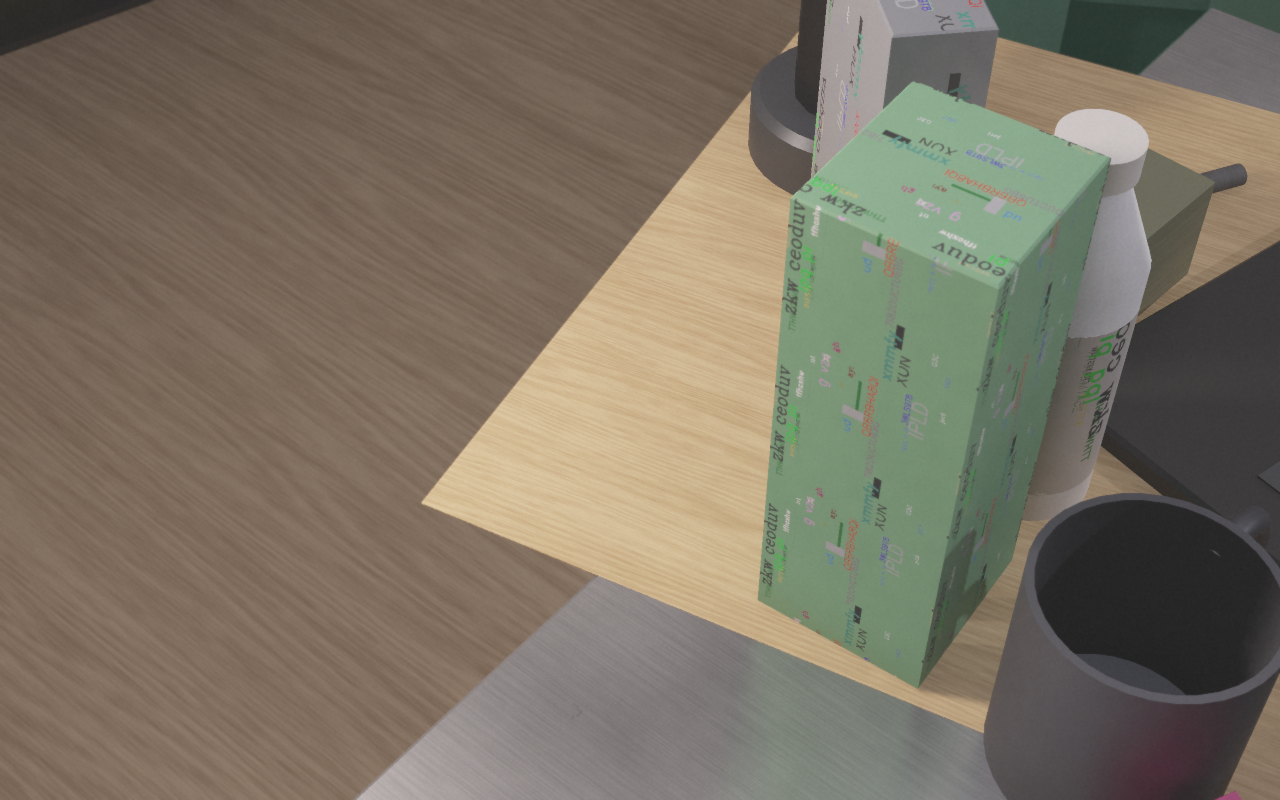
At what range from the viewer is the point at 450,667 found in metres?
1.602

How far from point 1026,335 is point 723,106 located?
175.0 cm

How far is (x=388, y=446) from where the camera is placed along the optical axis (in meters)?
1.800

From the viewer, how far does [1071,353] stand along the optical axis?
23.25 inches

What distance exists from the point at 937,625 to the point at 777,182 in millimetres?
276

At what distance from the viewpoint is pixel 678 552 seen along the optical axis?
64.3 cm

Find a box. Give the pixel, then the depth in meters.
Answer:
[918, 370], 0.503 meters

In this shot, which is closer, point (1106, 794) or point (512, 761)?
point (1106, 794)

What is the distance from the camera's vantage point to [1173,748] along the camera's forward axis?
0.509 m

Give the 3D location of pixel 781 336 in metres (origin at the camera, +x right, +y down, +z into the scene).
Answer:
(0.044, -0.020, 0.531)

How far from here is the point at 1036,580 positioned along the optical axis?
0.553 metres

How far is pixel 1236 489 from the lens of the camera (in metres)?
0.650

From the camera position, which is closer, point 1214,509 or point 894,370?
point 894,370

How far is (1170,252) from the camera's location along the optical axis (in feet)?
2.365

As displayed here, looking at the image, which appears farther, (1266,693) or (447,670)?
(447,670)

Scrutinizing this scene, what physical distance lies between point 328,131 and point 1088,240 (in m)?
1.769

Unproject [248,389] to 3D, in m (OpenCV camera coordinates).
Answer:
(-0.426, -0.011, 1.859)

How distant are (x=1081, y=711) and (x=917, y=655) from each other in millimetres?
84
